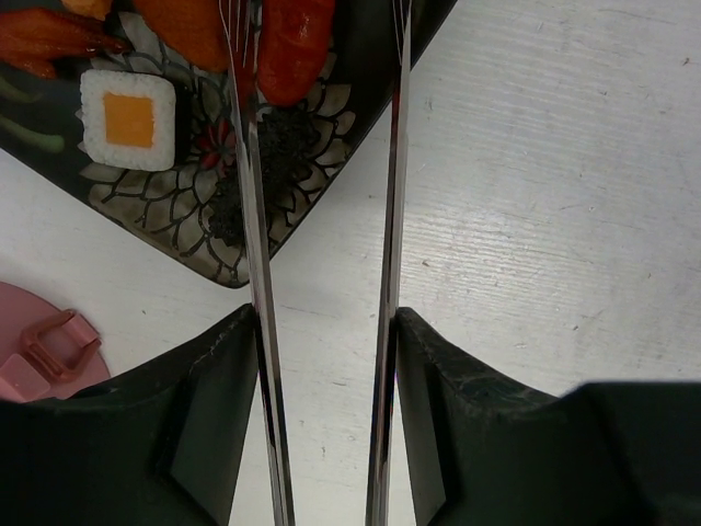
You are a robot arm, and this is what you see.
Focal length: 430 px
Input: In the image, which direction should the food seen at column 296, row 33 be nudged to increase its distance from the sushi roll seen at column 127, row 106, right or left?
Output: right
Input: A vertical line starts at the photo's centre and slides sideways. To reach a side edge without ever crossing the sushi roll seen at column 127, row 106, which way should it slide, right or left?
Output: right
